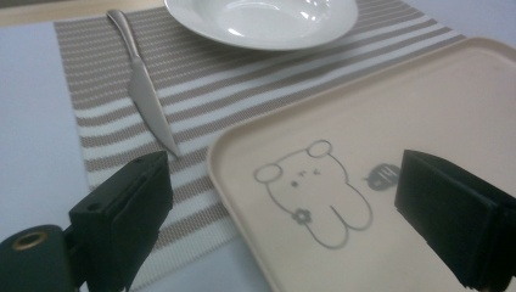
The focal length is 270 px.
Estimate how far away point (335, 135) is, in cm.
21.4
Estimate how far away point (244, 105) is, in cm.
23.0
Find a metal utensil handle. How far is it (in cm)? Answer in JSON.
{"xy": [115, 15], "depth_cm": 30.4}
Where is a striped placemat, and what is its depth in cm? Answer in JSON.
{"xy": [223, 83], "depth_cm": 24.6}
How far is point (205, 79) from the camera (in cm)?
24.7
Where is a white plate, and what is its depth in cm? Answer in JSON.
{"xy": [262, 24], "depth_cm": 30.7}
